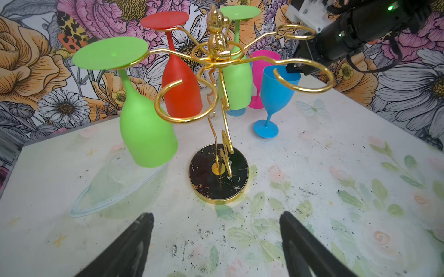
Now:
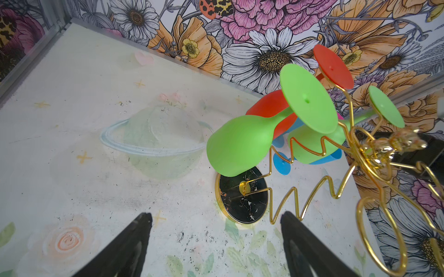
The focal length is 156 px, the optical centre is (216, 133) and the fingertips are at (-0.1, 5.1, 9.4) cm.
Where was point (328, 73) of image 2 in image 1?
[161, 26]
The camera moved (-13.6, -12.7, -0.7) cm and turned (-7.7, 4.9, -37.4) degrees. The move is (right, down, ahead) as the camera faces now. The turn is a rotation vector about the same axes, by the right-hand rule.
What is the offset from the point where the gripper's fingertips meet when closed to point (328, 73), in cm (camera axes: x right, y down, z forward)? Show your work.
Match in image 1: (161, 26)
Lens distortion: small
Corrected for the turn = (161, 26) rotated by (7.7, -4.9, 37.4) degrees = (234, -27)
Disparity in y = -27 - 73 = -100 px
Pixels from centre = -27 - 133 = -160 px
Depth = (focal length * move down - pixels from centre * move ahead) / disparity = (156 * (-12.7) - (-160) * (-0.7)) / (-100) = (-1981.2 - 112) / (-100) = -2093.2 / (-100) = 20.9 cm
Right of the camera ≈ 15.1 cm
Down from the camera ≈ -7.6 cm
Offset = (right, down, depth) - fingertips = (15.1, -7.6, 20.9) - (-0.1, 5.1, 9.4) = (15.2, -12.7, 11.5) cm
Is that point where the fingertips would close? no
